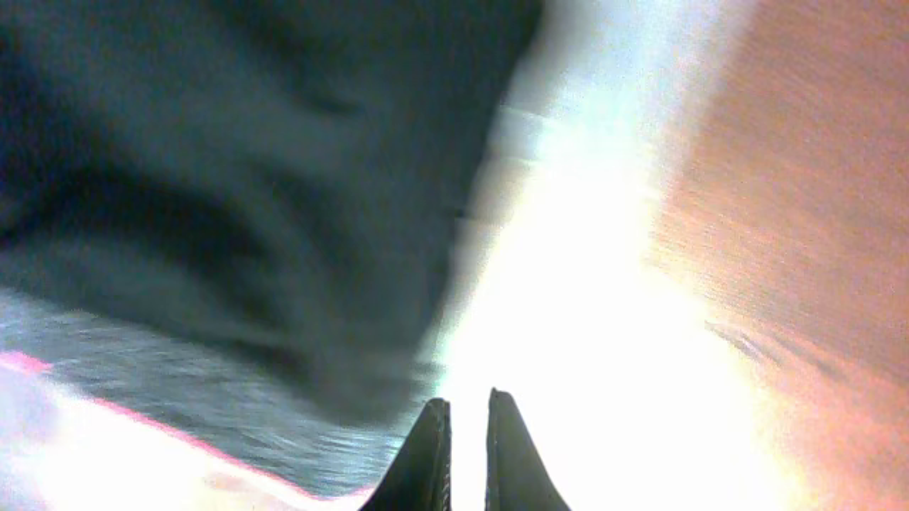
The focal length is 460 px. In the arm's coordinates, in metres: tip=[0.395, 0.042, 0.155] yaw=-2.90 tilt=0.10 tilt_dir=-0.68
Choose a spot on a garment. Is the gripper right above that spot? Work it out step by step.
Garment: pixel (245, 146)
Spot straight below the gripper: (470, 216)
Error right in the picture: about -0.118 m
Error up in the picture: about 0.035 m
Picture right, in the arm's axes = (cos(yaw), sin(yaw)) = (cos(-2.90), sin(-2.90)) = (-0.971, -0.239)
Picture up, in the arm's axes = (-sin(yaw), cos(yaw)) = (0.239, -0.971)
Move = error right * picture right + error up * picture up = -0.118 * (-0.971, -0.239) + 0.035 * (0.239, -0.971) = (0.123, -0.006) m
New position = tip + move = (0.395, 0.042) + (0.123, -0.006) = (0.518, 0.036) m
Distance to move = sqrt(0.123^2 + (-0.006)^2) = 0.123 m
Lined up (within 0.02 m)? 0.123 >= 0.02, so no
